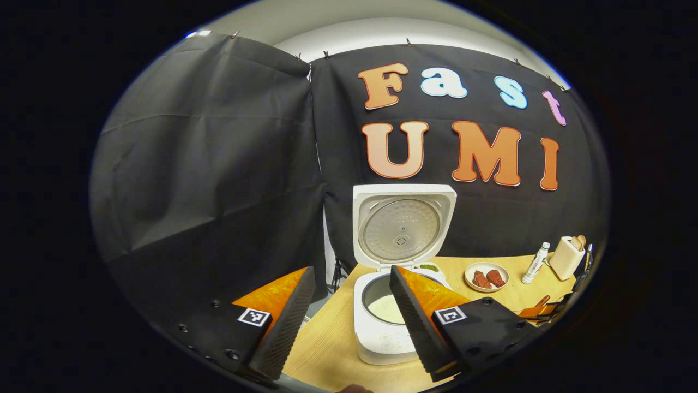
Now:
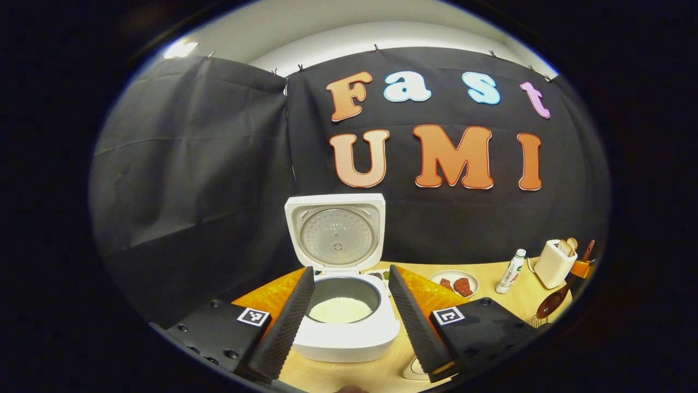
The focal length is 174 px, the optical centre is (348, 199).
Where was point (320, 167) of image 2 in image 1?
[348, 156]
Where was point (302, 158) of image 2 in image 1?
[329, 146]
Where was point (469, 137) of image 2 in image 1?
[502, 137]
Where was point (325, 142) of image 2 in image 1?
[356, 131]
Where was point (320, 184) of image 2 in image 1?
[348, 174]
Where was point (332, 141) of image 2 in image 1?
[365, 129]
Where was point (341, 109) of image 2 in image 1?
[376, 98]
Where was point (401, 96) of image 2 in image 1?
[438, 91]
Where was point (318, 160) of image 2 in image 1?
[346, 149]
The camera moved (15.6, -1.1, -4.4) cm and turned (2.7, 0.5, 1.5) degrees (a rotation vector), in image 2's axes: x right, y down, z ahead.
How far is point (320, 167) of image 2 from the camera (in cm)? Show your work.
Match in image 1: (348, 156)
Lens distortion: too large to triangulate
Depth by eye ≈ 98.1 cm
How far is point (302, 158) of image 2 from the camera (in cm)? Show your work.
Match in image 1: (329, 146)
Lens distortion: too large to triangulate
Depth by eye ≈ 102.5 cm
